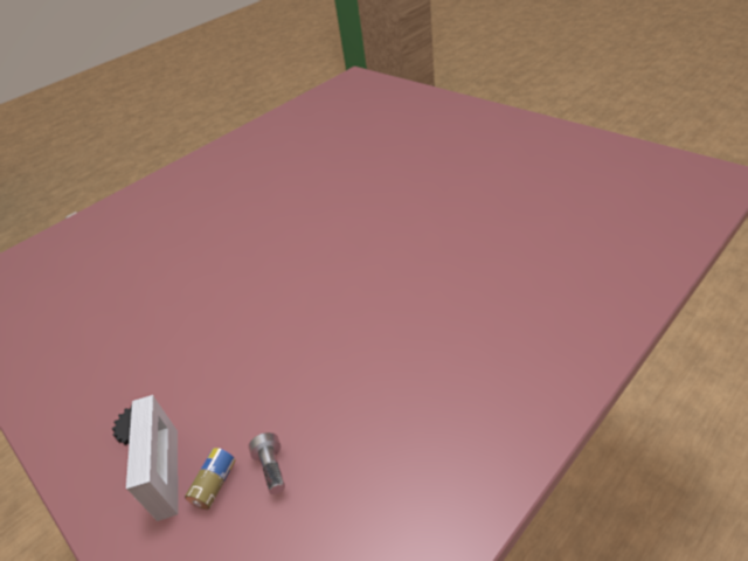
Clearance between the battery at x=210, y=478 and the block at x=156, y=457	1.2 cm
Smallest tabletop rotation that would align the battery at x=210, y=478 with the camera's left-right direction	72 deg
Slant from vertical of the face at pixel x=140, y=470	90 deg
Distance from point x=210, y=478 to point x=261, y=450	5.1 cm
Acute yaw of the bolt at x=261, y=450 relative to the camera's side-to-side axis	67 deg
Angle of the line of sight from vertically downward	47 deg
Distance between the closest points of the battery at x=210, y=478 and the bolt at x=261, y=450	1.5 cm
